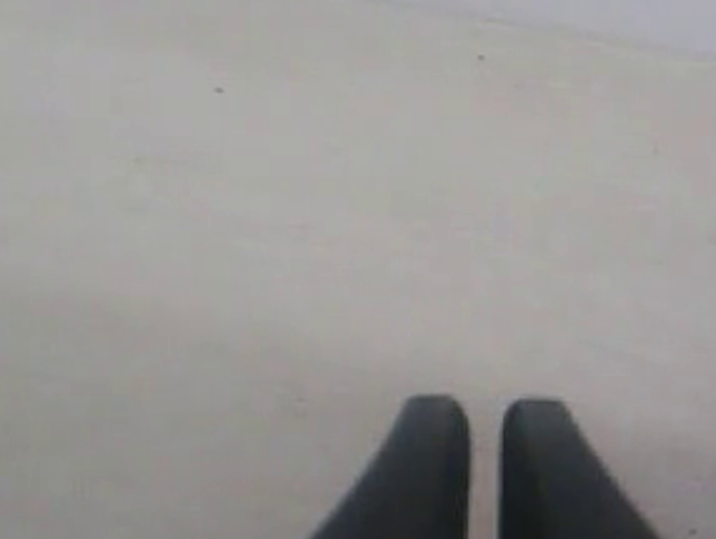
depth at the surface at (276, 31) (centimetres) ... 65.0
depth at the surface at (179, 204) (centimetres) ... 50.4
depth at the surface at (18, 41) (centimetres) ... 60.0
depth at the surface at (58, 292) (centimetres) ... 44.9
